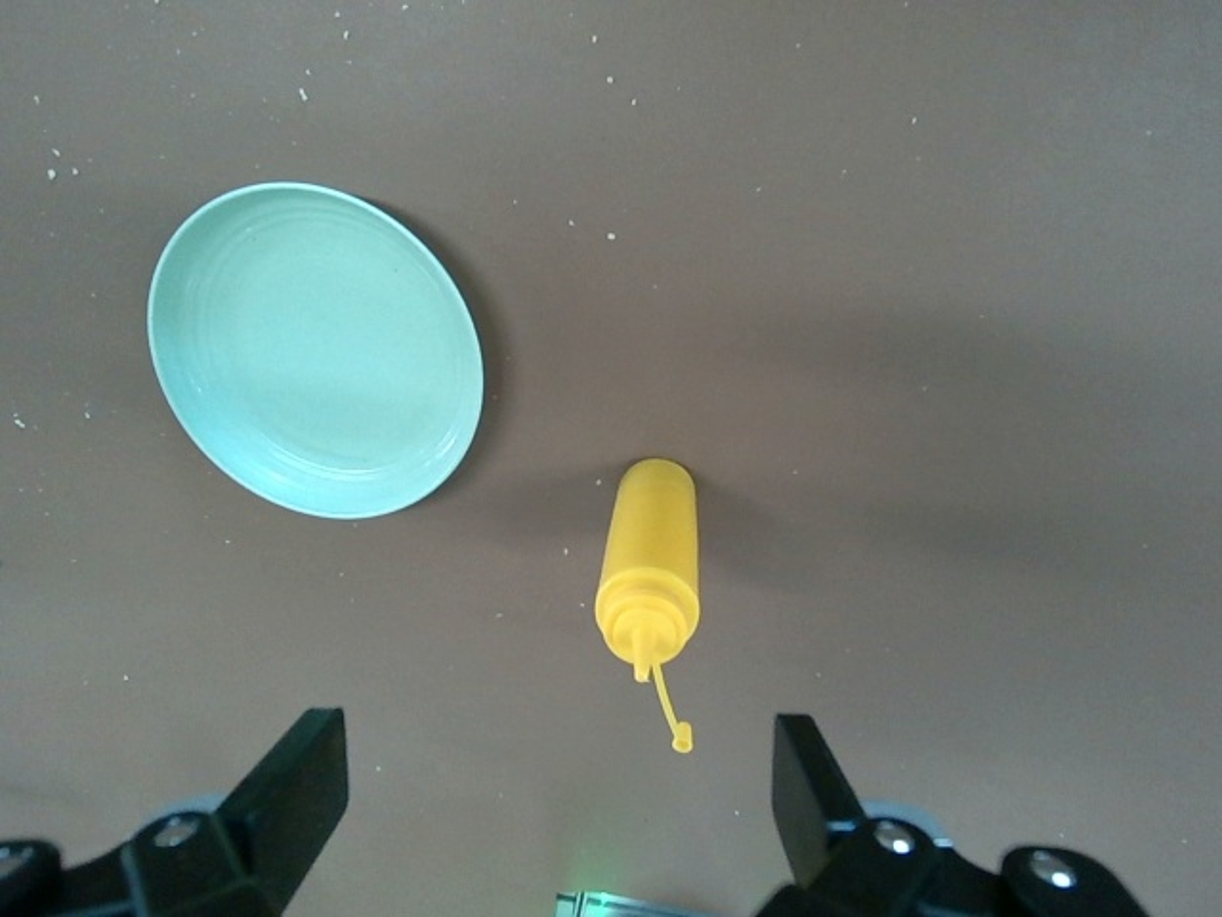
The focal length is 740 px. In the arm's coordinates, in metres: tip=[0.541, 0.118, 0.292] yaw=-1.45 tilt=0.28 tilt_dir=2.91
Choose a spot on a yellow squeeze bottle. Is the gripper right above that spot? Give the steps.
Yellow squeeze bottle: pixel (646, 606)
Where the gripper would land: (641, 376)
Error right in the image ≈ 0.011 m
Error up in the image ≈ -0.063 m
Image right, in the arm's axes = (cos(yaw), sin(yaw)) = (cos(-1.45), sin(-1.45)) = (0.121, -0.993)
Image up, in the arm's axes = (-sin(yaw), cos(yaw)) = (0.993, 0.121)
Move = error right × image right + error up × image up = 0.011 × (0.121, -0.993) + (-0.063) × (0.993, 0.121) = (-0.061, -0.019) m
Goal = tip + move = (0.541, 0.118) + (-0.061, -0.019) = (0.480, 0.099) m
Length of the move = √((-0.061)² + (-0.019)²) = 0.064 m
Lined up (within 0.02 m)? 0.064 ≥ 0.02, so no
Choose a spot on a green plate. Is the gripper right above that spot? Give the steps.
Green plate: pixel (316, 344)
Where the gripper would land: (641, 376)
Error right in the image ≈ -0.198 m
Error up in the image ≈ 0.018 m
Image right, in the arm's axes = (cos(yaw), sin(yaw)) = (cos(-1.45), sin(-1.45)) = (0.121, -0.993)
Image up, in the arm's axes = (-sin(yaw), cos(yaw)) = (0.993, 0.121)
Move = error right × image right + error up × image up = -0.198 × (0.121, -0.993) + 0.018 × (0.993, 0.121) = (-0.006, 0.199) m
Goal = tip + move = (0.541, 0.118) + (-0.006, 0.199) = (0.535, 0.317) m
Length of the move = √((-0.006)² + 0.199²) = 0.199 m
Lined up (within 0.02 m)? 0.199 ≥ 0.02, so no
